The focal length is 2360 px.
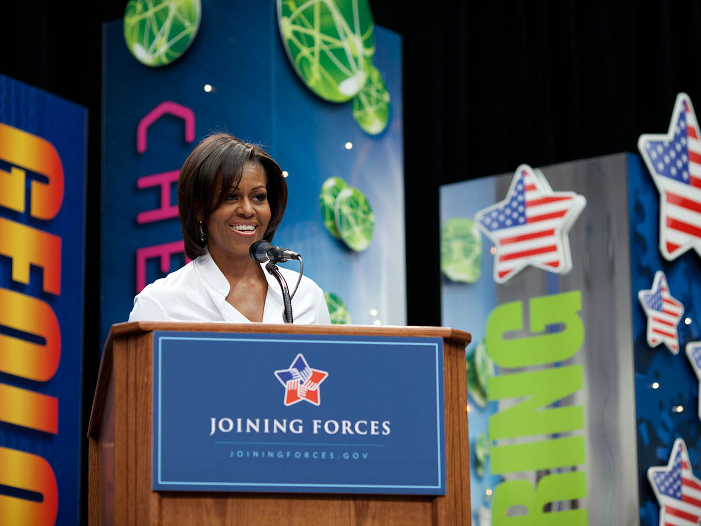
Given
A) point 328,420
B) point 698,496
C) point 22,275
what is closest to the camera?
point 328,420

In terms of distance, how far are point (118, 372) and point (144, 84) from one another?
6096 millimetres

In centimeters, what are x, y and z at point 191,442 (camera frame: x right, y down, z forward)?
(-25, 28, 364)

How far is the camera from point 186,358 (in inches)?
146

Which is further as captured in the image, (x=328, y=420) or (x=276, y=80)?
(x=276, y=80)

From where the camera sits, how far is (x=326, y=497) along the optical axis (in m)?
3.70

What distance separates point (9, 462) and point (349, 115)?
8.76ft

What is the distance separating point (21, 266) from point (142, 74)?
1.64m

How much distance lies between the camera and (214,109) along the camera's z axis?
30.8 ft

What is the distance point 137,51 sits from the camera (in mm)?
9736

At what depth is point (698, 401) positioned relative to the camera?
1032 centimetres

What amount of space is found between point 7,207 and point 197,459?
4835 mm

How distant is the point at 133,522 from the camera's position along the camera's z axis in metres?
3.61

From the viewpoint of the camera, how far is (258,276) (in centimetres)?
500

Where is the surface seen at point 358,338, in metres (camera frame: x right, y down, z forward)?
(0.01, 0.12, 3.81)

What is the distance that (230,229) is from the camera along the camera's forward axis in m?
4.81

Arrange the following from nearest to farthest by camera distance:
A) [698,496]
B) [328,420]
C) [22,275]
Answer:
1. [328,420]
2. [22,275]
3. [698,496]

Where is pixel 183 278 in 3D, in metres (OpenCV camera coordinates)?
(-0.34, 0.03, 4.83)

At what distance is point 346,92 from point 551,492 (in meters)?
1.98

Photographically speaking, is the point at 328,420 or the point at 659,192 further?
the point at 659,192

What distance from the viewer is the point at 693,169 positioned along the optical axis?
10.7 meters

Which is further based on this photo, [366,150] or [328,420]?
[366,150]

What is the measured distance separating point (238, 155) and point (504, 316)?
621cm
